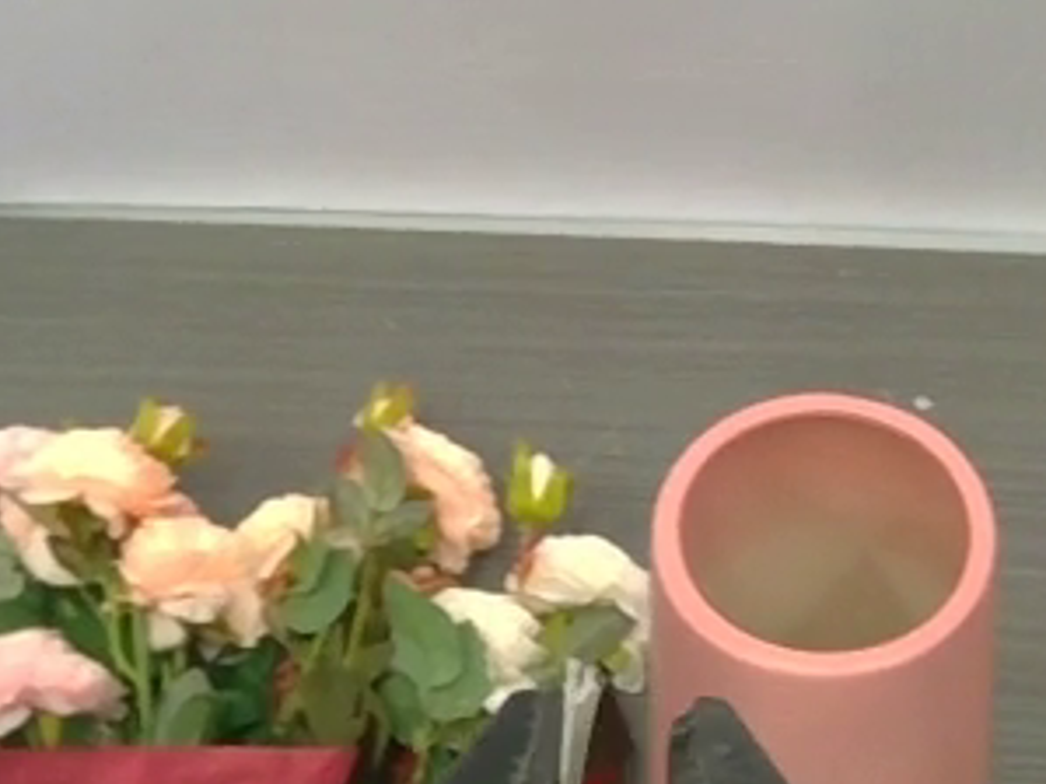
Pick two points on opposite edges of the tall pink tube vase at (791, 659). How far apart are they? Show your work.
Physical size ≈ 9.0 cm
Endpoints: (653, 657), (996, 662)
Apparent size = sqrt((996 - 653)^2 + (662 - 657)^2) = 343 px
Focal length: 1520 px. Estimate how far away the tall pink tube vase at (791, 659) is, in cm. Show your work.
Depth = focal length * physical size / apparent size = 1520 * 9.0 / 343 = 39.9 cm
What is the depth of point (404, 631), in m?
0.64
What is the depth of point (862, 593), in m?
0.46
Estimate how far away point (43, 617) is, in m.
0.66
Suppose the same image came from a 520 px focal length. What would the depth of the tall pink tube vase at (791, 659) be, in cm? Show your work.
Depth = focal length * physical size / apparent size = 520 * 9.0 / 343 = 13.6 cm
